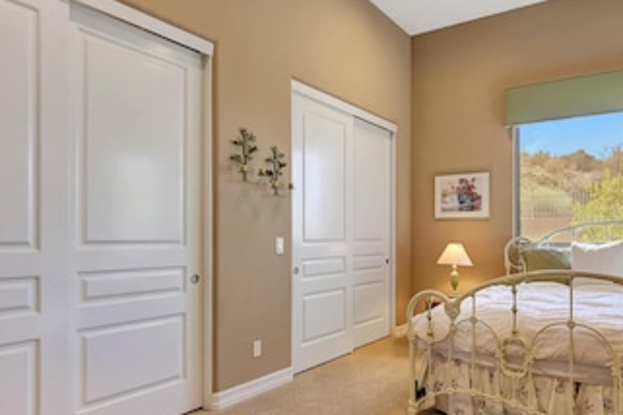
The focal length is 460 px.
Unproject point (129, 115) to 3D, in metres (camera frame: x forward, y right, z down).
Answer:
(2.91, -1.00, -0.52)

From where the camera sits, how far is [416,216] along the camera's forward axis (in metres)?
5.36

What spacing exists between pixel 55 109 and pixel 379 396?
260 cm

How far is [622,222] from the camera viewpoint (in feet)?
12.9

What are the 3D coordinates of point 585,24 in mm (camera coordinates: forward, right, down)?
(4271, 2720, -1791)

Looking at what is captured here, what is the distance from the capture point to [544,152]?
4498mm

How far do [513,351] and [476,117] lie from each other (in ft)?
10.5

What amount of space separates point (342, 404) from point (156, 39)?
2.62 metres

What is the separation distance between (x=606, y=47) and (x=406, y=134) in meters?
2.20

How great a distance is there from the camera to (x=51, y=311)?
2.50 meters

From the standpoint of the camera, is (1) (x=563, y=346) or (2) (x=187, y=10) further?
(2) (x=187, y=10)

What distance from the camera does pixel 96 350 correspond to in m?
2.69

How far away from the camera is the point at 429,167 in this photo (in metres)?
5.28

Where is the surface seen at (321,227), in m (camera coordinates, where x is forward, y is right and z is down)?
(4.21, 0.14, 0.20)

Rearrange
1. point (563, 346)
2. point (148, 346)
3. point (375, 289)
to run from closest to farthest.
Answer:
point (563, 346)
point (148, 346)
point (375, 289)

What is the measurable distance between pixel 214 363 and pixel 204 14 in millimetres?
2296

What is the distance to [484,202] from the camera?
4.83m

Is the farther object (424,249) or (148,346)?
(424,249)

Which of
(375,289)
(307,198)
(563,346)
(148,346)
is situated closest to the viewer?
(563,346)

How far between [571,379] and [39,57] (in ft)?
10.3

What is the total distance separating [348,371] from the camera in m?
3.84

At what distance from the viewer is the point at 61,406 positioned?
251 cm

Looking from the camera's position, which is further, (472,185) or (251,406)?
(472,185)
